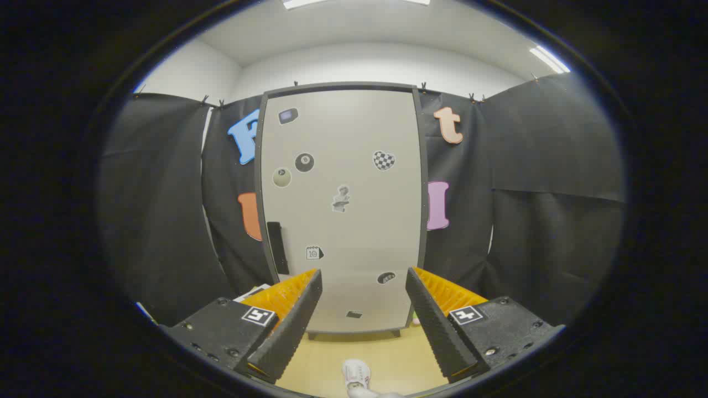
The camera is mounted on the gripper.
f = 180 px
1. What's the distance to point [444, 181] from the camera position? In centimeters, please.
94.2 centimeters
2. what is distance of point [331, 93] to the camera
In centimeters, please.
34.0 centimeters
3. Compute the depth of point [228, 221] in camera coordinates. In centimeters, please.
92.8 centimeters
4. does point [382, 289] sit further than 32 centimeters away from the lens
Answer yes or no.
Yes
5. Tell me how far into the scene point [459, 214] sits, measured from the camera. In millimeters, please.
970 millimeters
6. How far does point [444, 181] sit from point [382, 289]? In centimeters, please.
78.9 centimeters
